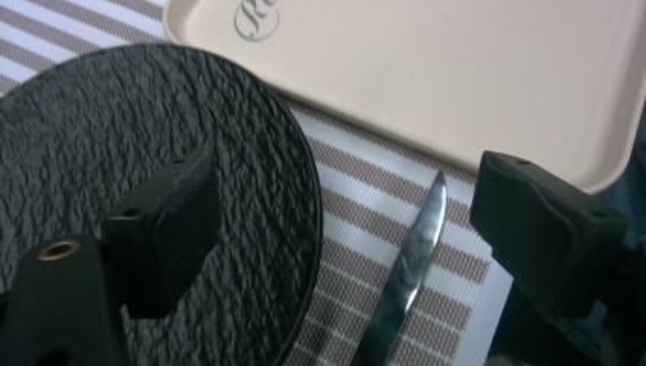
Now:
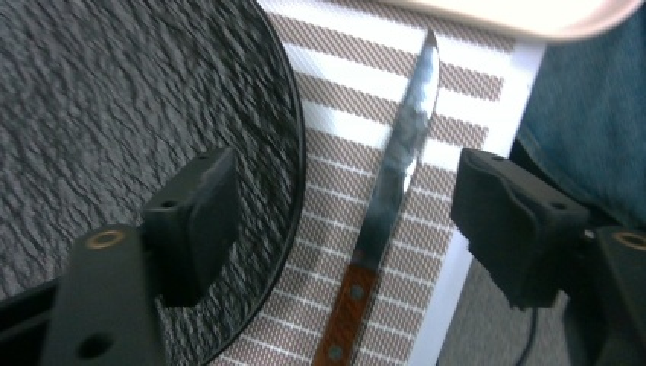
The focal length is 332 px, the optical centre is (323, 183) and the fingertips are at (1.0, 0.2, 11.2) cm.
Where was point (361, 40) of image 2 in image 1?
[381, 169]
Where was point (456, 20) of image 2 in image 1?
[463, 167]
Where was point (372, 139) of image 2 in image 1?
[380, 256]
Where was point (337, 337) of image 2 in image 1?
out of view
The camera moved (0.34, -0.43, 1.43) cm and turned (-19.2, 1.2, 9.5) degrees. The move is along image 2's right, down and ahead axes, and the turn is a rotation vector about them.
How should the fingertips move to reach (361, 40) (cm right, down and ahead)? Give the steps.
Match in image 1: (381, 169)
Lens distortion: small
Without the rotation = (381, 169) rotated by (19.2, -1.2, -9.5) degrees = (365, 42)
Parallax in x = 365 - 361 = 4 px, too small to triangulate
Depth by eye ~ 14.8 cm
Right of the camera = (x - centre x) * depth / focal length = (361 - 323) * 14.8 / 332 = 1.7 cm
Down from the camera = (y - centre y) * depth / focal length = (40 - 183) * 14.8 / 332 = -6.4 cm
From the fingertips = (right, down, depth) - fingertips = (1.7, -6.4, 14.8) - (1.0, 0.2, 11.2) = (0.7, -6.6, 3.6) cm
Between the fingers? no
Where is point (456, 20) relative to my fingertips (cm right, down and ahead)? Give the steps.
Match in image 1: (463, 167)
Lens distortion: small
Without the rotation = (463, 167) rotated by (19.2, -1.2, -9.5) degrees = (452, 25)
Parallax in y = 25 - 20 = 5 px, too small to triangulate
Depth by eye ~ 14.1 cm
Right of the camera = (x - centre x) * depth / focal length = (456 - 323) * 14.1 / 332 = 5.6 cm
Down from the camera = (y - centre y) * depth / focal length = (20 - 183) * 14.1 / 332 = -6.9 cm
From the fingertips = (right, down, depth) - fingertips = (5.6, -6.9, 14.1) - (1.0, 0.2, 11.2) = (4.6, -7.1, 2.9) cm
Between the fingers? no
